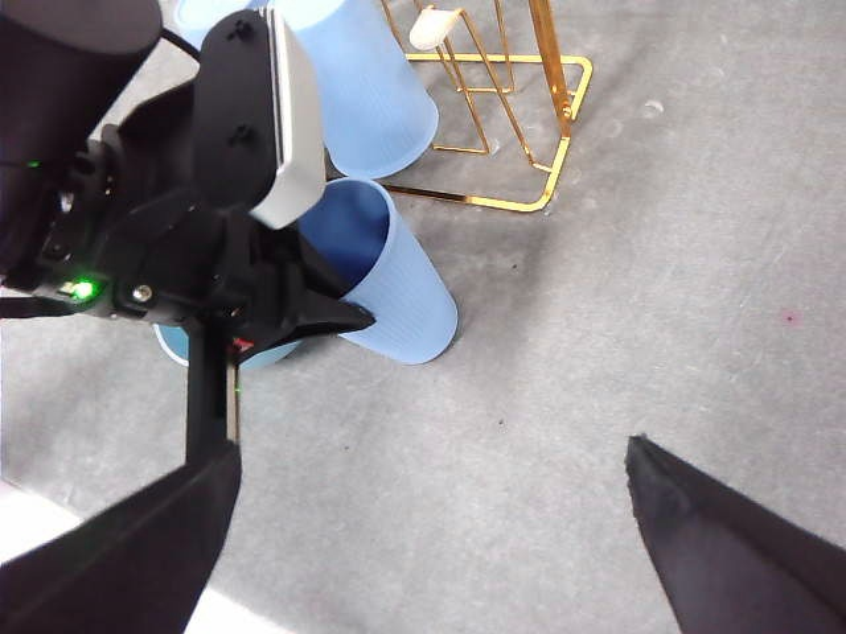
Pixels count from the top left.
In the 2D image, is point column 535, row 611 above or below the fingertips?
Below.
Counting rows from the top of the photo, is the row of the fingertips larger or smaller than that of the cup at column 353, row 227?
Larger.
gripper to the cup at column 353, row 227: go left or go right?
Left.
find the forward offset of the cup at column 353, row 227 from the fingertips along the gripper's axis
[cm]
21.3cm.
